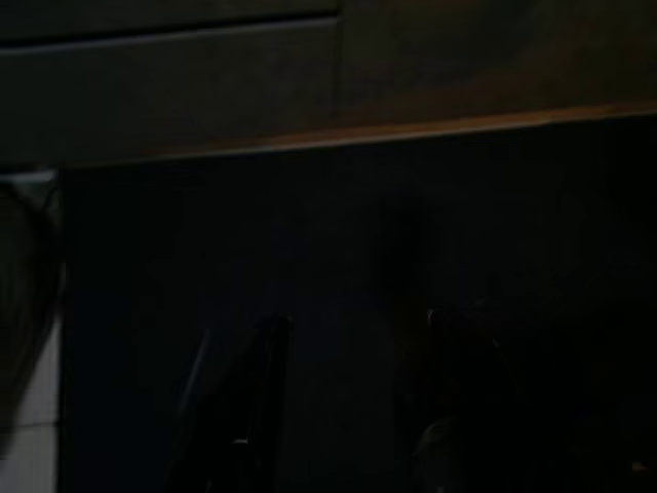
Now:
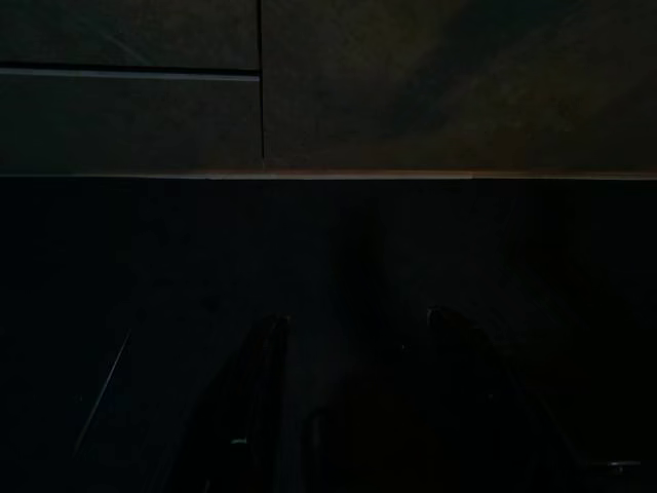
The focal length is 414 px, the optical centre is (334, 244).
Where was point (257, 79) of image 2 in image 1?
[335, 21]
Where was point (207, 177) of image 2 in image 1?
[277, 150]
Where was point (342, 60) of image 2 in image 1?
out of view
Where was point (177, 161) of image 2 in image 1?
[252, 131]
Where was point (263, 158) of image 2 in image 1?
[334, 118]
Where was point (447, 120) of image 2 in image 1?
[523, 49]
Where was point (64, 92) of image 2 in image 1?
[158, 60]
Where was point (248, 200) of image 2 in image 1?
[318, 169]
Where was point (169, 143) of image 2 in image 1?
[247, 109]
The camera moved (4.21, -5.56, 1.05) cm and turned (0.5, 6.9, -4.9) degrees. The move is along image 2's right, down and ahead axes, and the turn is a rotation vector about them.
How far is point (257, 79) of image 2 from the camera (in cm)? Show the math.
Same point in image 1: (335, 21)
Lens distortion: small
Corrected for the turn = (335, 21) rotated by (-0.5, -6.9, 4.9) degrees = (304, 23)
Shift in y = 23 - 79 = -56 px
Pixels from centre = 23 - 244 = -221 px
Depth = (focal length × move down - pixels from centre × move ahead) / shift = (414 × (-5.56) - (-221) × 1.05) / (-56) = (-2301.84 - (-232.05)) / (-56) = -2069.79 / (-56) = 37.0 cm
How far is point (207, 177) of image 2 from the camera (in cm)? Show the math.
Same point in image 1: (277, 150)
Lens distortion: small
Corrected for the turn = (277, 150) rotated by (-0.5, -6.9, 4.9) degrees = (234, 145)
Shift in y = 145 - 177 = -32 px
Pixels from centre = 145 - 244 = -99 px
Depth = (focal length × move down - pixels from centre × move ahead) / shift = (414 × (-5.56) - (-99) × 1.05) / (-32) = (-2301.84 - (-103.95)) / (-32) = -2197.89 / (-32) = 68.7 cm
